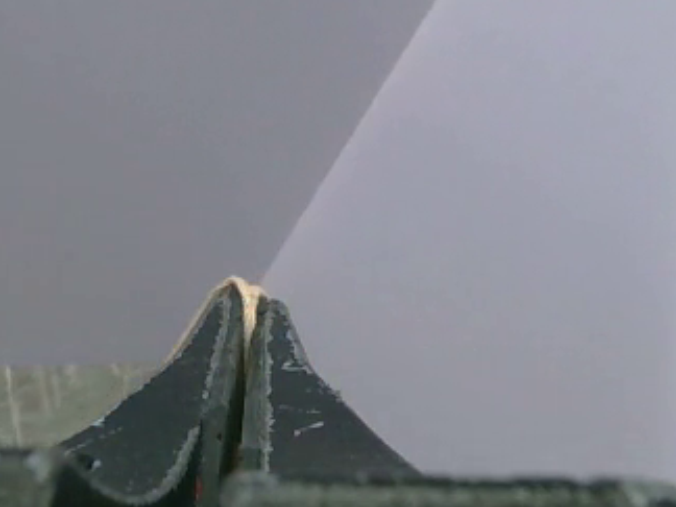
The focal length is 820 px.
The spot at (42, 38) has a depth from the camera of 76 cm.
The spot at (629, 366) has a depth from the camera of 90 cm.
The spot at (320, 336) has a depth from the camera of 116 cm.
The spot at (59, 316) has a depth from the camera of 101 cm.
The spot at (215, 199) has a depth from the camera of 106 cm.
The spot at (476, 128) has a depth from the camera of 103 cm.
